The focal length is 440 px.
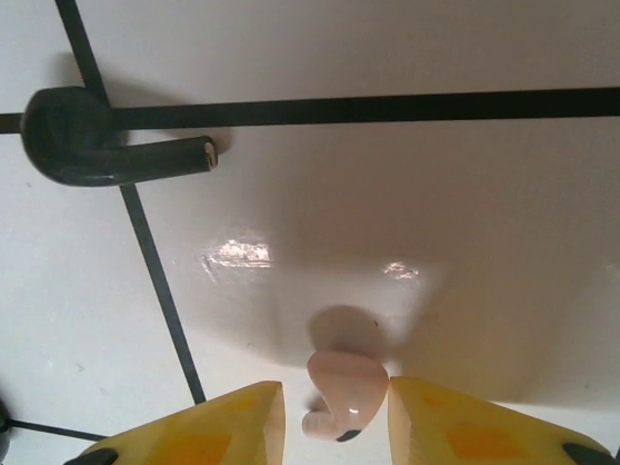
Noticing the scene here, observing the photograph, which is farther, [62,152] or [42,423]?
[42,423]

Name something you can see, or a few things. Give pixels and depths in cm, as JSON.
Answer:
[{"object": "black earbud", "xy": [103, 141], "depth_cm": 7.7}]

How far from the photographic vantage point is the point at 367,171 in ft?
0.24

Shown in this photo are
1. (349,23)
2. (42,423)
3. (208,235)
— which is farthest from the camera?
(42,423)

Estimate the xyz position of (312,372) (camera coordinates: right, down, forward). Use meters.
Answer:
(0.001, 0.030, 0.093)

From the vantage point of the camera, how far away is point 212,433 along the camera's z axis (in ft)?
0.23

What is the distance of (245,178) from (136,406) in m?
0.09

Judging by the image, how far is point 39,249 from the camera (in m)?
0.10

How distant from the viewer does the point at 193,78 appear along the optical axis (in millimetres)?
73

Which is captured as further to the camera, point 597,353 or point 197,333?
point 197,333

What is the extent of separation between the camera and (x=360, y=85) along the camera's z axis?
66 millimetres

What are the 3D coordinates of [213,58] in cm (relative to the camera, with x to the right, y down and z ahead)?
(-1.5, -2.7, 7.0)

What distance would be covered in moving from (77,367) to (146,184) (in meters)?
0.07

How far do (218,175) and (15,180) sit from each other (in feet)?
0.16

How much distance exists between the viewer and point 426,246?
0.251 feet

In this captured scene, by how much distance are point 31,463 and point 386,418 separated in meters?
0.14

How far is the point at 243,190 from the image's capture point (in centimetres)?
8.1

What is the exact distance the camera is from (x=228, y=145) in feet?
0.25
